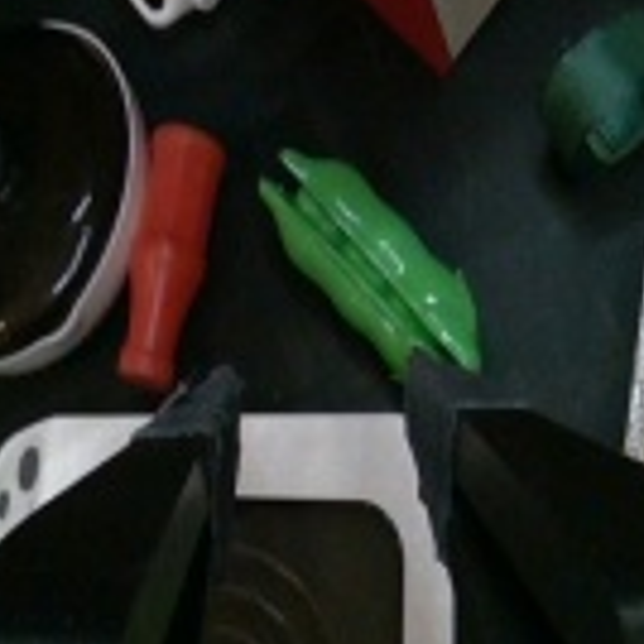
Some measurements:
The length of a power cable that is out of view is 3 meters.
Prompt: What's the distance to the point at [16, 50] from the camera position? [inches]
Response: 12.4 inches.

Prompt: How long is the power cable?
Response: The power cable is 3 meters long.

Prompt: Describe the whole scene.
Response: Two dark gripper fingers reach in from the bottom over a dark surface scattered with objects. A shiny green toy pea pod lies near the middle, with a red bottle-shaped item and a pale-rimmed round container to its left. A white-framed item with a dark center sits below, and parts of a red and pale item and a dark green item show at the top.

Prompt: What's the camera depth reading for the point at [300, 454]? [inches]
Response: 10.5 inches.

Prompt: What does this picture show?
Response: It shows a gripper's view of a dark surface with a green pea pod, a red bottle-shaped object, a round container and several other items.

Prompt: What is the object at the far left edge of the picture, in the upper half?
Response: It is a round, pale-rimmed container, like a bowl, with a dark, shiny interior.

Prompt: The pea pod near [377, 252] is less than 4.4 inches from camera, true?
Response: No.

